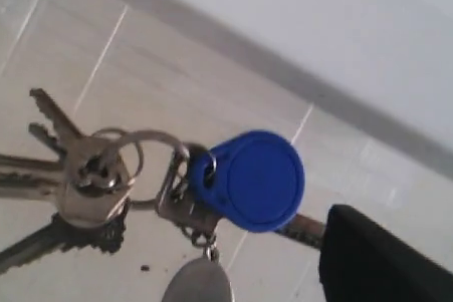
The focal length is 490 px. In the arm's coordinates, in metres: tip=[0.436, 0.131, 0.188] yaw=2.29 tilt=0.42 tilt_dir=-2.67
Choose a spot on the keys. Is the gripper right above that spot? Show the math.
Keys: pixel (173, 191)
Going straight down, the gripper lands at: (150, 211)
Error right in the image ≈ 0.007 m
Error up in the image ≈ 0.007 m
Image right, in the arm's axes = (cos(yaw), sin(yaw)) = (cos(2.29), sin(2.29)) = (-0.659, 0.752)
Image up, in the arm's axes = (-sin(yaw), cos(yaw)) = (-0.752, -0.659)
Move = error right × image right + error up × image up = 0.007 × (-0.659, 0.752) + 0.007 × (-0.752, -0.659) = (-0.010, 0.001) m
Goal = tip + move = (0.436, 0.131) + (-0.010, 0.001) = (0.426, 0.132) m
Length of the move = √((-0.010)² + 0.001²) = 0.010 m
Lined up (within 0.02 m)? 0.010 < 0.02, so yes
